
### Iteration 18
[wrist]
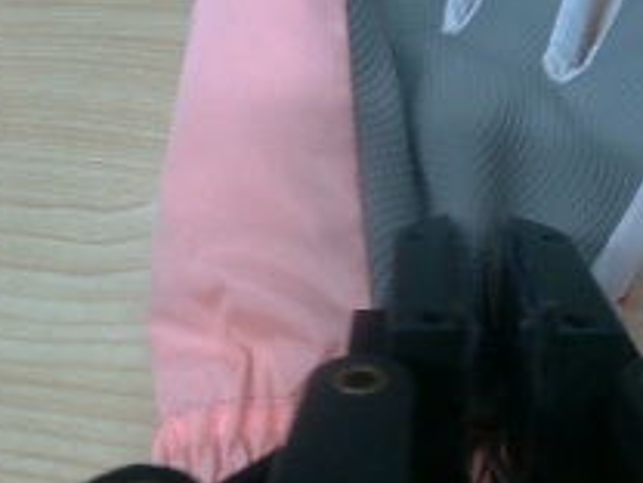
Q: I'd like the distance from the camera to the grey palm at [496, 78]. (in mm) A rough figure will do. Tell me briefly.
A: It's roughly 121 millimetres from the lens.
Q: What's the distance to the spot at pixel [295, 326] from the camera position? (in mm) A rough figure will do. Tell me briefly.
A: Roughly 124 millimetres from the viewpoint.
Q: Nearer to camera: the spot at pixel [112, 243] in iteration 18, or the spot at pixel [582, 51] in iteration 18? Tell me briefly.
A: The spot at pixel [582, 51] in iteration 18 is nearer.
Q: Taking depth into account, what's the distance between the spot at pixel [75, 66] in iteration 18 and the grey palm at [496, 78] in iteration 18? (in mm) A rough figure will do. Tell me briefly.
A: Straight line: 149 millimetres.

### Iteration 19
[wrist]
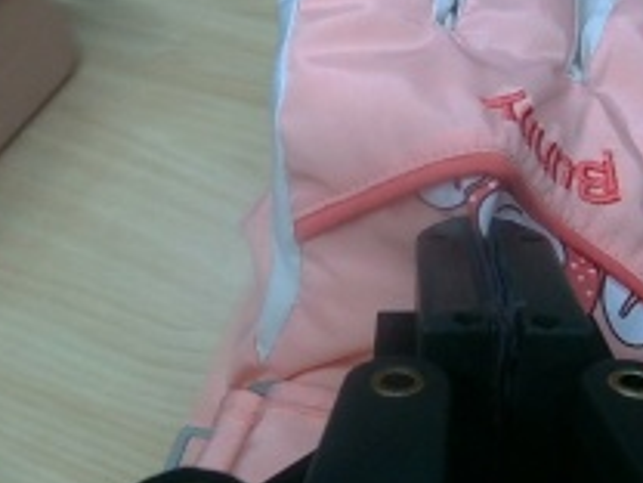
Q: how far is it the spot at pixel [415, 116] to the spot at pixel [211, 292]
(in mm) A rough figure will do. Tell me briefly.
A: Looks like 222 millimetres.
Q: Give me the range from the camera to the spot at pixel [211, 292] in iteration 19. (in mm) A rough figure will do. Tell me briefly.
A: Close to 326 millimetres.
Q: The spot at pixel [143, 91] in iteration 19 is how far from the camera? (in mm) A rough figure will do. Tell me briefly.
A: 407 millimetres or so.

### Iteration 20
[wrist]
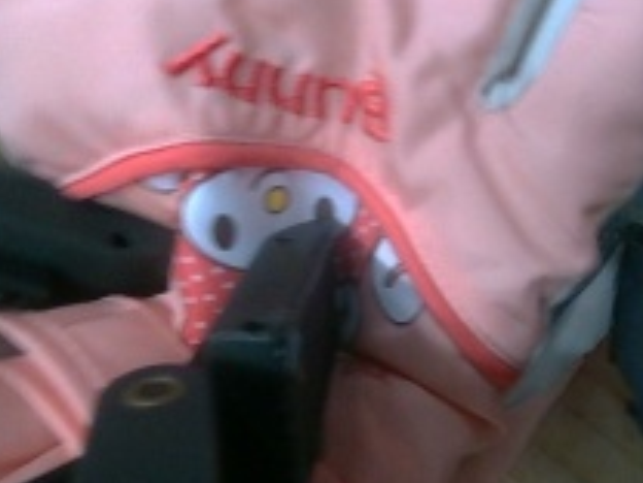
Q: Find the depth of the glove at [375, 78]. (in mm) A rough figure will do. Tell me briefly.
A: About 90 millimetres from the camera.
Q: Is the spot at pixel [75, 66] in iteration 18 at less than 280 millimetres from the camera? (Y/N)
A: Y

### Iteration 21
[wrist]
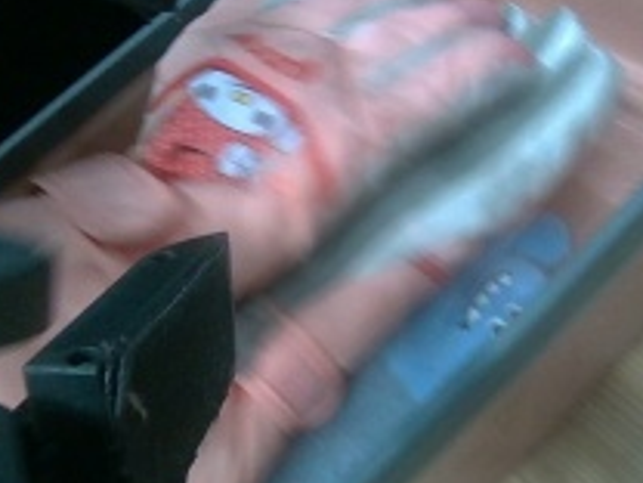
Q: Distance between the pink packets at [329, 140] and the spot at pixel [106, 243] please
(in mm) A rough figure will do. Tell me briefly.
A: It comes to 61 millimetres.
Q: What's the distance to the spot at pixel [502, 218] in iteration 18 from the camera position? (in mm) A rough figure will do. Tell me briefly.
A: Somewhere near 107 millimetres.
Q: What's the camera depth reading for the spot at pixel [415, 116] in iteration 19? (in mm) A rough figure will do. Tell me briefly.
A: 119 millimetres or so.
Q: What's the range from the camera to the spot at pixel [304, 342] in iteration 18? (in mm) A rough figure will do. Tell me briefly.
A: Somewhere near 123 millimetres.
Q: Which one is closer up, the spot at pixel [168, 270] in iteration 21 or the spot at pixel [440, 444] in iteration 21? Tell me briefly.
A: Going with the spot at pixel [168, 270] in iteration 21.
